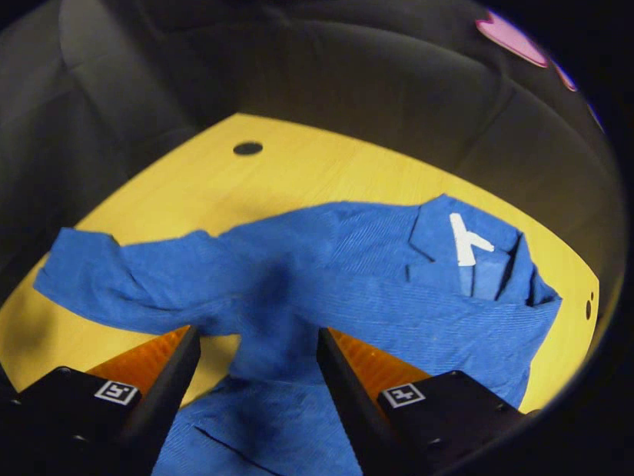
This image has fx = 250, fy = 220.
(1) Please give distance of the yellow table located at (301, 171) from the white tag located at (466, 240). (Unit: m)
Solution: I get 0.274 meters.
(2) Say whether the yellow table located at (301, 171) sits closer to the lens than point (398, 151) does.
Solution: Yep.
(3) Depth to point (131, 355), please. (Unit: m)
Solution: Point (131, 355) sits about 0.083 meters away.
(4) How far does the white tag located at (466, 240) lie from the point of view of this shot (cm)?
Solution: It's 30.1 centimeters away.
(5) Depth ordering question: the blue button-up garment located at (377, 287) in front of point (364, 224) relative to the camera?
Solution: Yep.
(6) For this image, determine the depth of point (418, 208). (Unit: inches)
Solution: It's roughly 13.1 inches from the lens.
